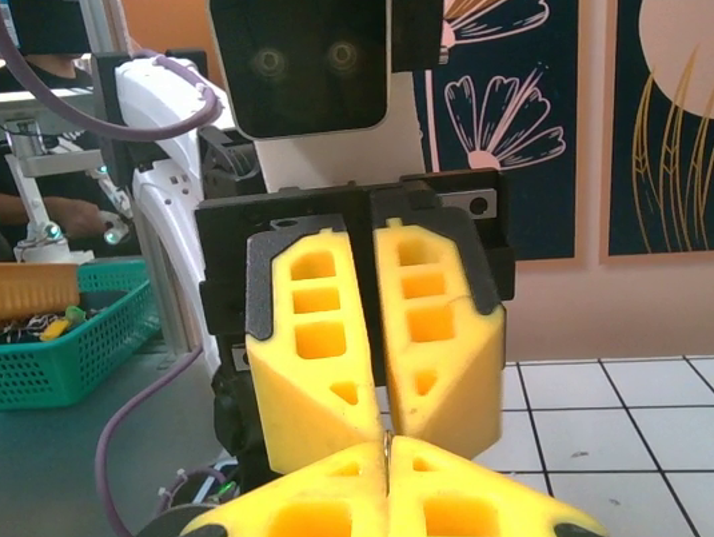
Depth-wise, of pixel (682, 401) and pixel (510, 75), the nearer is pixel (682, 401).
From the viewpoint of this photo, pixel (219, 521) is 0.07m away.
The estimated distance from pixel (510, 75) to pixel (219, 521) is 0.66m.
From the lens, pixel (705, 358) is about 0.62m away.
